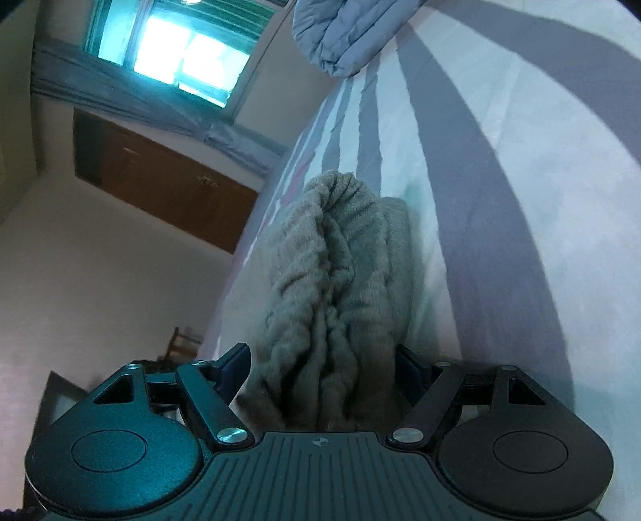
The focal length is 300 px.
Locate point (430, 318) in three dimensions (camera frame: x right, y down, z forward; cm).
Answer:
(5.0, 2.1, 13.4)

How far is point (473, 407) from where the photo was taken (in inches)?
3.47

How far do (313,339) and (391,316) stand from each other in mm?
36

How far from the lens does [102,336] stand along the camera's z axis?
1.715 m

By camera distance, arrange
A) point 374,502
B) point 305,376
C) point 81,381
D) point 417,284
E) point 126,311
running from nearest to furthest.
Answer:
1. point 374,502
2. point 305,376
3. point 417,284
4. point 81,381
5. point 126,311

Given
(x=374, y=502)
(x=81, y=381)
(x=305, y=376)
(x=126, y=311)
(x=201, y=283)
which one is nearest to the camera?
(x=374, y=502)

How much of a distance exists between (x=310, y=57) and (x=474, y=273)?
28.64 inches

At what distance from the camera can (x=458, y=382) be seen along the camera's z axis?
77mm

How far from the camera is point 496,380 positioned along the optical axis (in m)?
0.073

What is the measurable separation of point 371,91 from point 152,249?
239.5cm

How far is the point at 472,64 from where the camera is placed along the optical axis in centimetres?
18.0

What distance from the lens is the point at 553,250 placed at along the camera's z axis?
88 millimetres

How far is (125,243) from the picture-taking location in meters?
2.094

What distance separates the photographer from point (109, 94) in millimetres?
1219

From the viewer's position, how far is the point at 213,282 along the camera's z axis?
2.434 meters

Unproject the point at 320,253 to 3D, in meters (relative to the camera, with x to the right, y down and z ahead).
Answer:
(-0.002, -0.009, 0.125)

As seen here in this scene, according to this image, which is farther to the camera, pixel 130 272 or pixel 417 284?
pixel 130 272

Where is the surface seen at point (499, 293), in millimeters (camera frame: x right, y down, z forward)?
(71, 8, 106)

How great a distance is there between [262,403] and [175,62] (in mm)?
2015

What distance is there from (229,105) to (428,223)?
1.763 m

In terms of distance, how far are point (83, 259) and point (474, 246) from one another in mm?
2632

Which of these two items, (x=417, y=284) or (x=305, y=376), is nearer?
(x=305, y=376)

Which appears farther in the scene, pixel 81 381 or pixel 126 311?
pixel 126 311
